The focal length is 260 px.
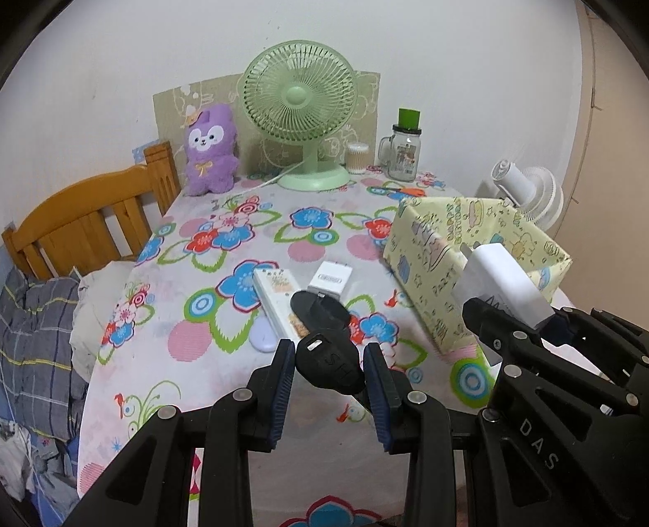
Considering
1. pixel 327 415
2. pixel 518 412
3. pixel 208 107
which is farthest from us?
pixel 208 107

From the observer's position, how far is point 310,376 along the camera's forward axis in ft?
0.368

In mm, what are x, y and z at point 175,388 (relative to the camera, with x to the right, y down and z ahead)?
(-147, 119, 197)

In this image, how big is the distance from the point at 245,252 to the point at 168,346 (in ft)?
0.589

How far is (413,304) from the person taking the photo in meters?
0.284

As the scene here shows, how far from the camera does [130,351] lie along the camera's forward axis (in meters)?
0.223

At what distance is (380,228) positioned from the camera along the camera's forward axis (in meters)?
0.415

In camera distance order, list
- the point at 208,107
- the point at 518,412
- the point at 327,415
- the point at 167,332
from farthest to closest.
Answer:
the point at 208,107 > the point at 167,332 > the point at 327,415 > the point at 518,412

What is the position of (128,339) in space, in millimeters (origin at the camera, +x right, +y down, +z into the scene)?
(-244, 88, 236)

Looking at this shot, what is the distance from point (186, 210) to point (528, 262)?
0.638m

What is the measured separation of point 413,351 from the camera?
0.235 metres

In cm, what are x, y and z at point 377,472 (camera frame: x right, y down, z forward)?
(4.1, 16.1, 14.4)

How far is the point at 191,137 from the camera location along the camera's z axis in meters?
0.493

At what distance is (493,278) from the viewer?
114 mm

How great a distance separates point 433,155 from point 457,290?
723 mm

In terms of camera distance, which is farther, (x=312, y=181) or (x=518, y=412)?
(x=312, y=181)

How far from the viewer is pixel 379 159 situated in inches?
27.25

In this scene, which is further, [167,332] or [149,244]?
[149,244]

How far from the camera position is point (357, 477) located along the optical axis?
14.3 cm

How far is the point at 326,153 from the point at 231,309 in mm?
537

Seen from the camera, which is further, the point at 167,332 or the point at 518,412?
the point at 167,332

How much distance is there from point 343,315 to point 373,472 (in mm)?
148

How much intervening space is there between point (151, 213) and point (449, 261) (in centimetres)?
77.1
